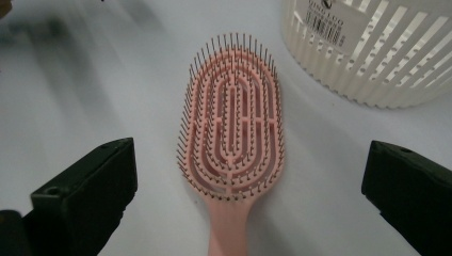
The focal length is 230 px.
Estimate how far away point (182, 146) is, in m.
0.177
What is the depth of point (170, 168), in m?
0.171
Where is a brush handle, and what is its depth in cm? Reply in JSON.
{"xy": [228, 213], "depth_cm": 13.3}
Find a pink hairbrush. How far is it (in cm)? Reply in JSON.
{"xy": [231, 145], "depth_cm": 16.0}
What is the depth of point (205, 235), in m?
0.149
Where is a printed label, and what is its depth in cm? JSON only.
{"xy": [333, 18], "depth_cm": 13.1}
